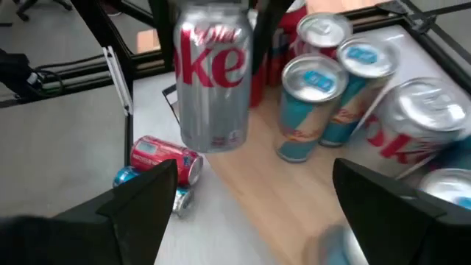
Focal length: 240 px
Prompt: If the blue-and-silver can at (366, 56) is to end up where the red can at (152, 150) is now, must it go right or left in the camera view?
Response: Left.

Prompt: Which of the silver can at (414, 122) or the red can at (152, 150) could a straight wire from the camera reach using the shorter length?
Response: The silver can.

Prompt: To push the silver can at (414, 122) off the nearer of the photo's left and right edges, which side of it do I poke, left or right?
Response: Left.

Prompt: Measured horizontally, which side edge of the photo is a shorter distance from the red can at (152, 150): right or left?
Response: Left.

Prompt: If you crop this photo from the bottom edge upward, is the red can at (152, 150) the last of the two to be cut away, compared with the blue-and-silver can at (366, 56)?
Response: No.

Prompt: If a sensor reports each object's distance from the lens in meters, which reading would be higher, the silver canned beverage at (213, 39) or the red can at (152, 150)?
Response: The red can.

